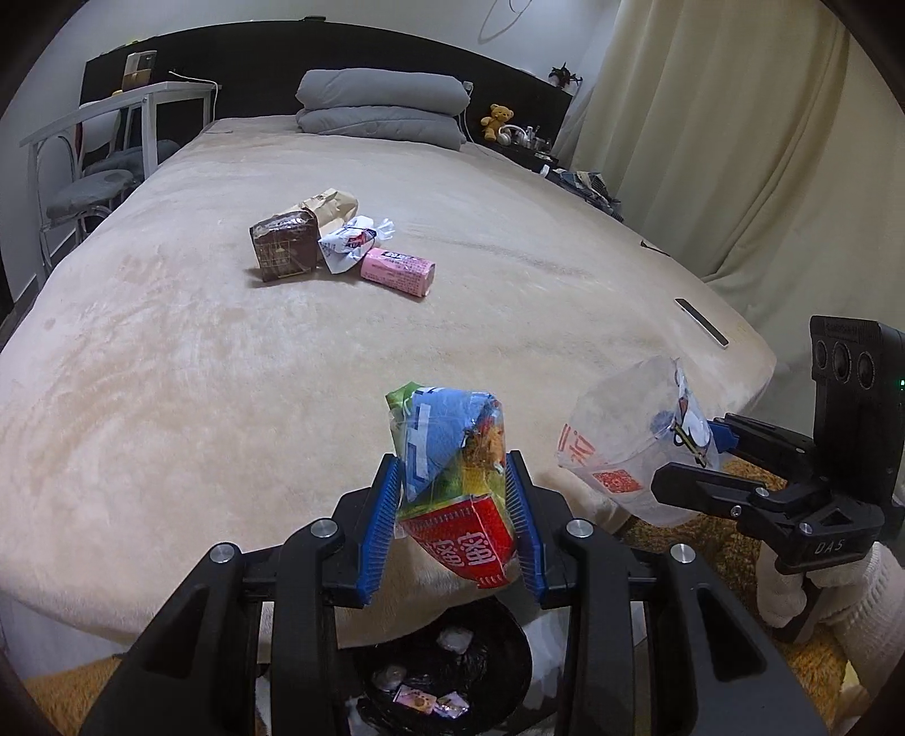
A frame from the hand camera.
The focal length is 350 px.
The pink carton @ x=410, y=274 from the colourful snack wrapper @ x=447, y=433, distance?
about 22.5 cm
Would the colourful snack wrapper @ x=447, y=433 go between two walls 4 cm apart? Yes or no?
yes
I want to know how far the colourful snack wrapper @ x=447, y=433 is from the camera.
about 9.7 cm
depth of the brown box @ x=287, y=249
about 25.3 cm
